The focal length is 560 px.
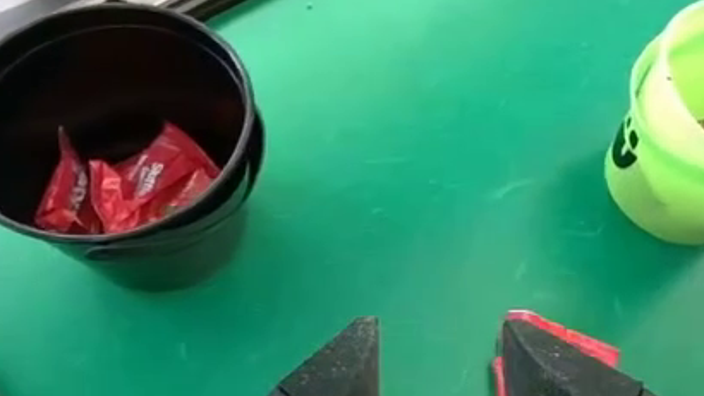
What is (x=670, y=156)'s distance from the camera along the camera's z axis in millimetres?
331

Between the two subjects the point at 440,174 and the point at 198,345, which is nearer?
the point at 198,345

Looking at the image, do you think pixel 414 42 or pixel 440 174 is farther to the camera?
pixel 414 42

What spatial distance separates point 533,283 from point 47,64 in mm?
330

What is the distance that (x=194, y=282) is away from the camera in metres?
0.367

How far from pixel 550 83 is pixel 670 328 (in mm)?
221

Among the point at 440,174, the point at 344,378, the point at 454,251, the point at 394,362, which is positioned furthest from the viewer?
the point at 440,174

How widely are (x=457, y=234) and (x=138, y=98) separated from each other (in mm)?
232

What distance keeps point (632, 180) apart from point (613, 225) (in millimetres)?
39

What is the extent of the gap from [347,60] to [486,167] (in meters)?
0.145

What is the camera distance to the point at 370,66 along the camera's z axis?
46.8 cm

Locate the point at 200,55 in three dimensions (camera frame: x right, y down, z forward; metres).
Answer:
(-0.087, -0.082, 0.336)

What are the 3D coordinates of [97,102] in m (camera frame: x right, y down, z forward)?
(-0.160, -0.060, 0.367)

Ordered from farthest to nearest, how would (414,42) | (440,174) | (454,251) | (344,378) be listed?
(414,42) > (440,174) > (454,251) > (344,378)

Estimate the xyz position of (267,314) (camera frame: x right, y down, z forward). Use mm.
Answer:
(-55, 76, 361)

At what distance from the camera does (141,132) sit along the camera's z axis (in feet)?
1.309

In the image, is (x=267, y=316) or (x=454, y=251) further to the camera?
(x=454, y=251)

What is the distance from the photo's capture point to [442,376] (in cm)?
34.4

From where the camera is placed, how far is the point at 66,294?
0.363 meters

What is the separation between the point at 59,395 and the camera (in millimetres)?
333

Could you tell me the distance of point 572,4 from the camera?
1.693 feet

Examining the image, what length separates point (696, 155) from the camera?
31.3 centimetres
